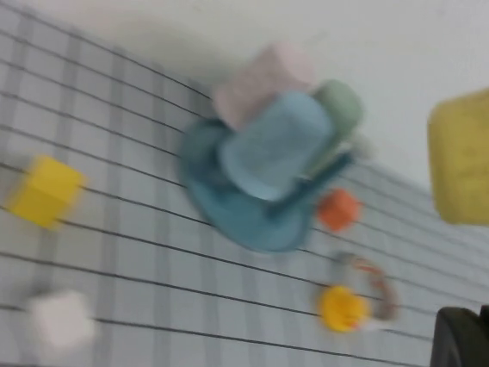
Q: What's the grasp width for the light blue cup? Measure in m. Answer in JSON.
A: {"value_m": 0.061}
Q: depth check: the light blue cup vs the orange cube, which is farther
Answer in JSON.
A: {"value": "orange cube"}
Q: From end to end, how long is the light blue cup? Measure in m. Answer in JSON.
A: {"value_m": 0.101}
